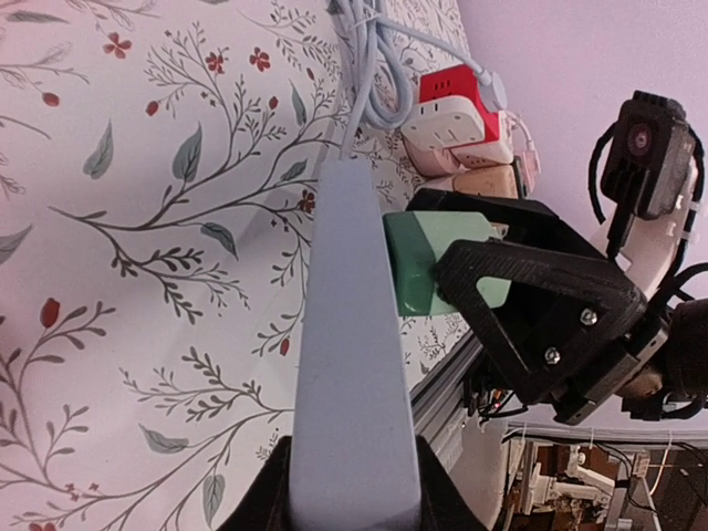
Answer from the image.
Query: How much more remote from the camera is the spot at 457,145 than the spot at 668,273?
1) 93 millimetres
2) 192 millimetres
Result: 2
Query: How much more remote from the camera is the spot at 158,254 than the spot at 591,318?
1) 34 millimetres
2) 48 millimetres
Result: 1
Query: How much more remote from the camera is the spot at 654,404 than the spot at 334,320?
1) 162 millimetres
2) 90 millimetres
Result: 2
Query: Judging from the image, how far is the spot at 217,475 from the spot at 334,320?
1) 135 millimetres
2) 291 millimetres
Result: 1
